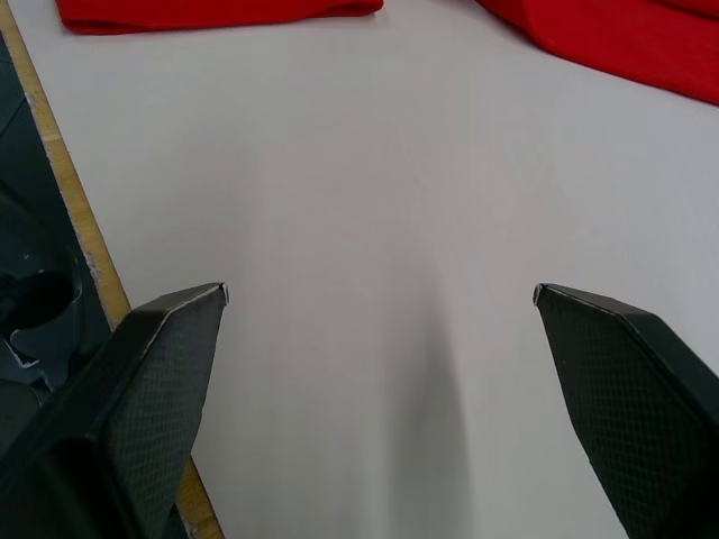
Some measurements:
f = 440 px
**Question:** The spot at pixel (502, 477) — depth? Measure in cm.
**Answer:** 11.0 cm.

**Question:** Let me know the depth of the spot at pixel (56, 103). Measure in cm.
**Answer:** 15.6 cm.

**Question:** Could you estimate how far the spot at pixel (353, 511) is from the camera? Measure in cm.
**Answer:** 10.2 cm.

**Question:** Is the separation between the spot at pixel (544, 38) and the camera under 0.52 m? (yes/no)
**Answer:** Yes.

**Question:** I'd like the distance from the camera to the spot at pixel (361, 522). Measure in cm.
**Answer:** 10.1 cm.

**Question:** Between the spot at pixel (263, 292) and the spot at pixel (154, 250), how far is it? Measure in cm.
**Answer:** 3.5 cm.

